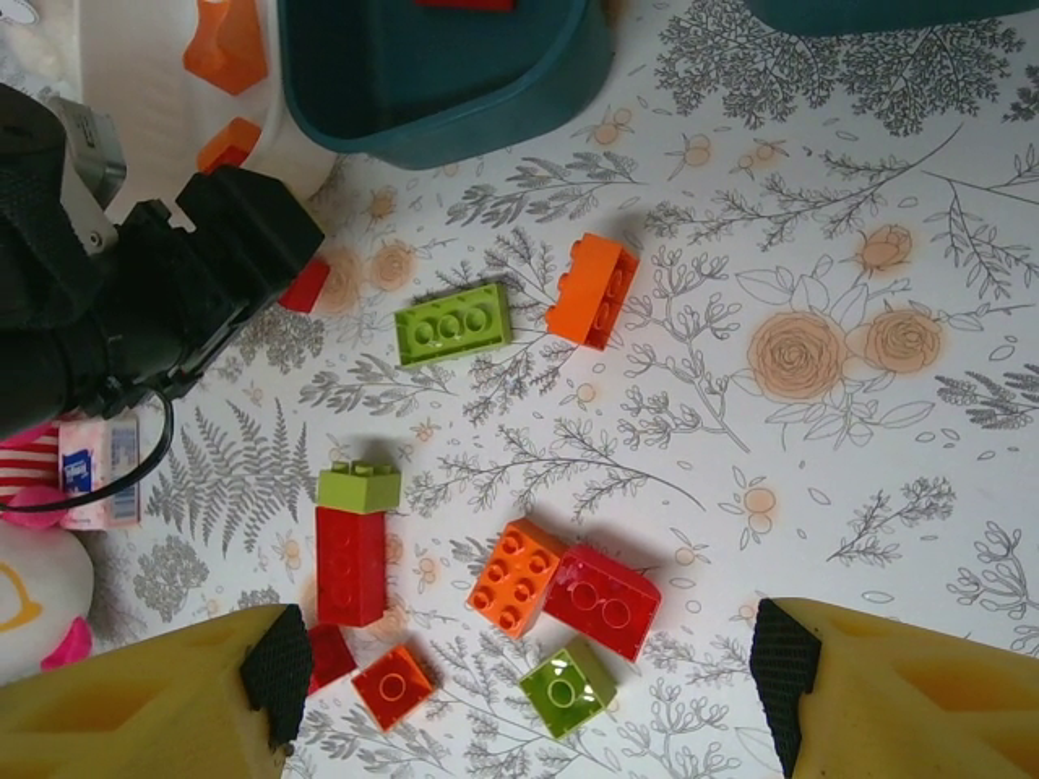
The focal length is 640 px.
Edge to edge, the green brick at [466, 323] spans 3.4 centimetres.
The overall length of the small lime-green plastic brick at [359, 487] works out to 4.3 centimetres.
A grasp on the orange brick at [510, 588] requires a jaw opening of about 2.9 centimetres.
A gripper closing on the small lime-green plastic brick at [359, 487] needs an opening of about 2.7 centimetres.
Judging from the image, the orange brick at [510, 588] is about 4.9 centimetres long.
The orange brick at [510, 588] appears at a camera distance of 30.5 centimetres.
